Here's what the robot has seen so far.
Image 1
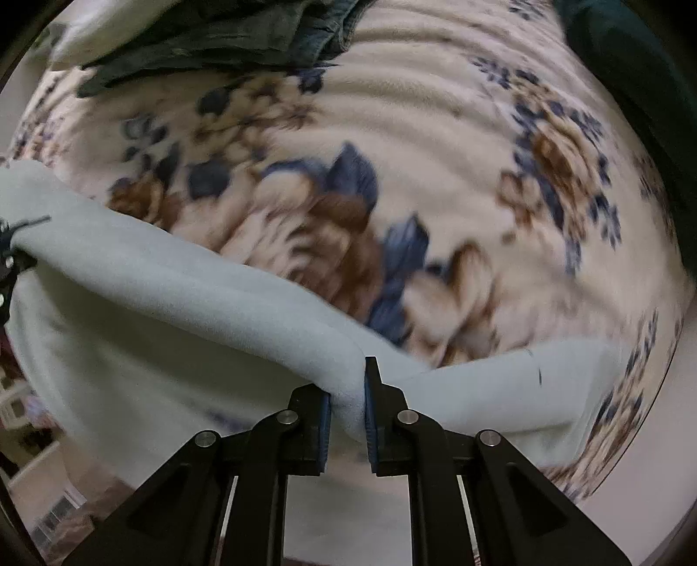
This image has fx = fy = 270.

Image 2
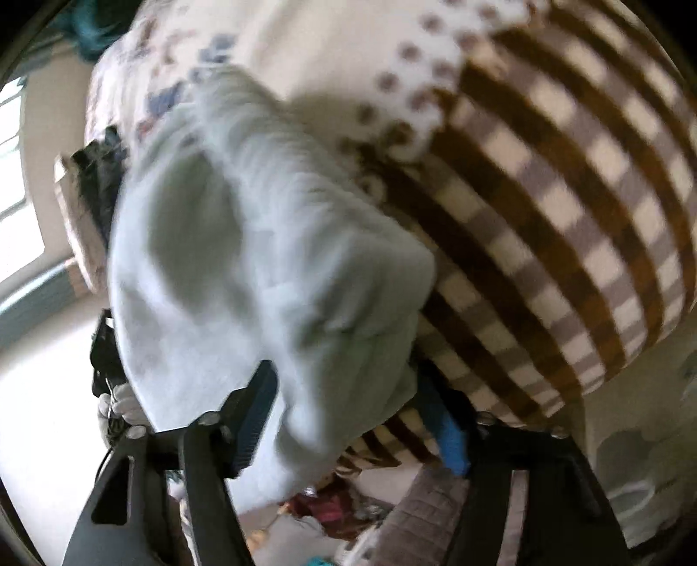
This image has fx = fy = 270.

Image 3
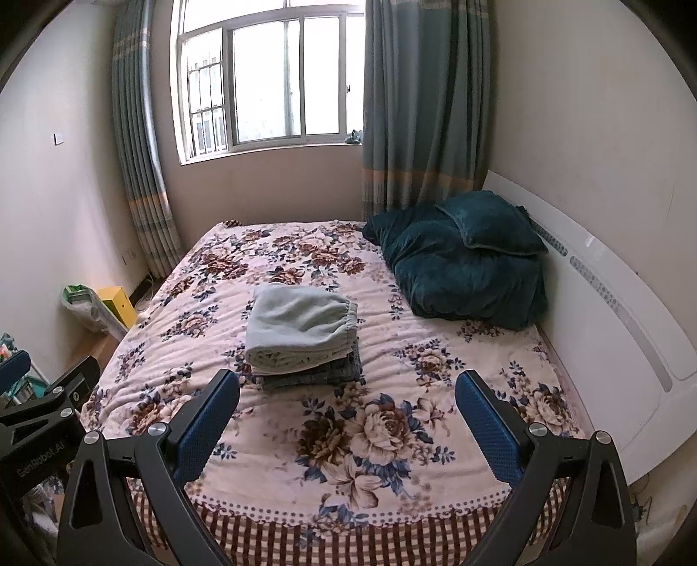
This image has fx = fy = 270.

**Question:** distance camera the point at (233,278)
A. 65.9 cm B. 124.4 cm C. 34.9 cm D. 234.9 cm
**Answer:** B. 124.4 cm

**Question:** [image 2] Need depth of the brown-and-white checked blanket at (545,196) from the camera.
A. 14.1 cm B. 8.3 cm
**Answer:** B. 8.3 cm

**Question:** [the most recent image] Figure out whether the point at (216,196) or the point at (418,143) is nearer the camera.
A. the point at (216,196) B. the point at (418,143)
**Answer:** B. the point at (418,143)

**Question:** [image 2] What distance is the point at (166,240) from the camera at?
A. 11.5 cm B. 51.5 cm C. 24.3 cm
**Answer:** A. 11.5 cm

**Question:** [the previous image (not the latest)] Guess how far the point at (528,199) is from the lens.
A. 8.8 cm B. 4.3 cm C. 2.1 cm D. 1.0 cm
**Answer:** A. 8.8 cm

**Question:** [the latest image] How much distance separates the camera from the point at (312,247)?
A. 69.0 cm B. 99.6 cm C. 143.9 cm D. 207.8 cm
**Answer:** C. 143.9 cm

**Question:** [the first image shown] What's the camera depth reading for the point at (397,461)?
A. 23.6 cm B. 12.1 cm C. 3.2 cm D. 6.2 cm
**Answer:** D. 6.2 cm

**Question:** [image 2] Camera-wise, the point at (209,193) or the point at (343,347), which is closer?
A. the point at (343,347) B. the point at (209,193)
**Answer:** A. the point at (343,347)

